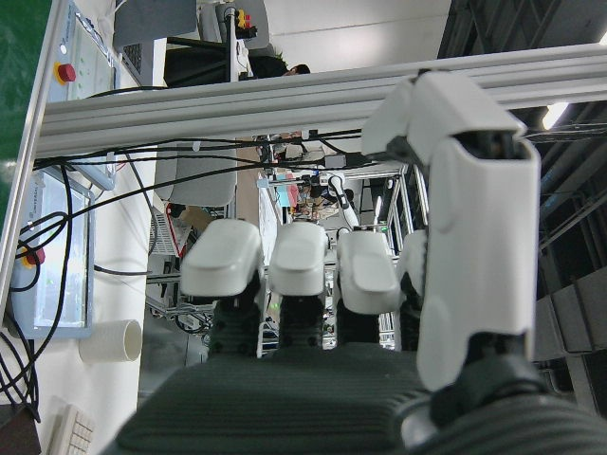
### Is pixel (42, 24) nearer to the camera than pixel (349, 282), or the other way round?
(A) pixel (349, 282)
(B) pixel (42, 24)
A

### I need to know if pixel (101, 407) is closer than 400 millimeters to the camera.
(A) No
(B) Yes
A

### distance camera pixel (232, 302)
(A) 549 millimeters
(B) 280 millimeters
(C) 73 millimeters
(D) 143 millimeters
D

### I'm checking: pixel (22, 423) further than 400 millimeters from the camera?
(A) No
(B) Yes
B

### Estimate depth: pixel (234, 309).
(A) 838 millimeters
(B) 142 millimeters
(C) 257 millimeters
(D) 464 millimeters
B

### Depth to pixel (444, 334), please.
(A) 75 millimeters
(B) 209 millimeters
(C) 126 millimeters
C

